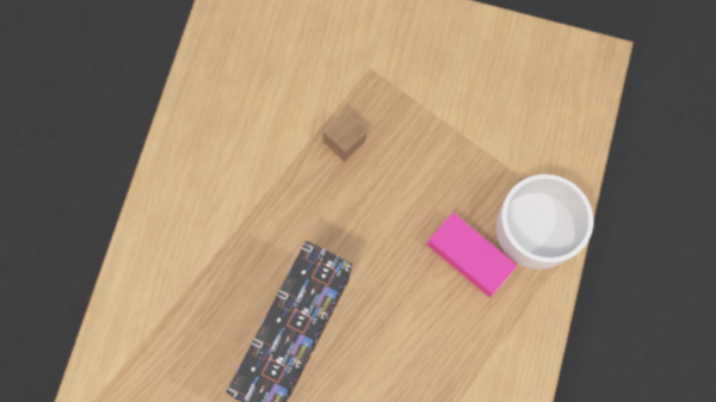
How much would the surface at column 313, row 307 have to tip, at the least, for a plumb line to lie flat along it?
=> 90°
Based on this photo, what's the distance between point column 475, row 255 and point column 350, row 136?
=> 0.198 m
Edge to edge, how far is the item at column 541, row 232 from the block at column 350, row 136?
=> 0.176 m
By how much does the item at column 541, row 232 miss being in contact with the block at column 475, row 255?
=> 0.007 m
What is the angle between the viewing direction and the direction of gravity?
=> 16°
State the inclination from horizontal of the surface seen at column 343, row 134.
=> 0°
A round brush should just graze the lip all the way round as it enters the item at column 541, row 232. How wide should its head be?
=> 0.092 m
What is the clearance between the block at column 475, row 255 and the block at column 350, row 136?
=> 0.136 m
